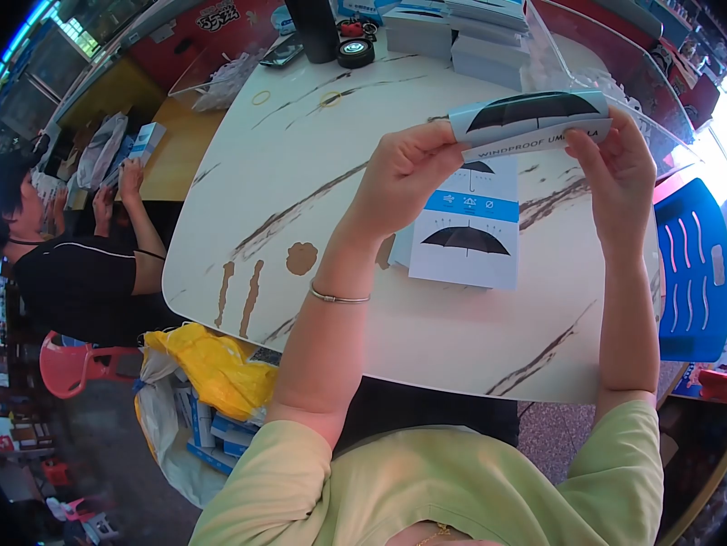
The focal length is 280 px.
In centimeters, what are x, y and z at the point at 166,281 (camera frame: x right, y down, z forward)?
(-32.4, 1.4, 37.4)

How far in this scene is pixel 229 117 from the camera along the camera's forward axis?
423 mm

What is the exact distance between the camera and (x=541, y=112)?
135 millimetres

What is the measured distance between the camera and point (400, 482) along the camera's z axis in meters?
0.199

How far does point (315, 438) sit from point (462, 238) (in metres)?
0.256

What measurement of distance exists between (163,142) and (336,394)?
100.1 centimetres

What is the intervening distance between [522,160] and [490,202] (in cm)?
11.5

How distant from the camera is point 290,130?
0.388 meters

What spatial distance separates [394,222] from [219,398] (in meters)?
0.264

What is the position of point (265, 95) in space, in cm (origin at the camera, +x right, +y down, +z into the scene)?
(-18.6, -32.9, 42.0)

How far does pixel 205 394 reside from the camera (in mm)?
255

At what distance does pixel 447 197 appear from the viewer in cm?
30.2

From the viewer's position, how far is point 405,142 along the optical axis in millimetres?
175

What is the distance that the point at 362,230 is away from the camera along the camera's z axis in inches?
8.24

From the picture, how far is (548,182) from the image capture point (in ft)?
1.018

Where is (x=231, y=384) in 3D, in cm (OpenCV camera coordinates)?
(-15.5, 12.9, 28.2)

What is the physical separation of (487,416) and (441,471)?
0.207 metres

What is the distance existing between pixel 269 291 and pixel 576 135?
35.6 cm
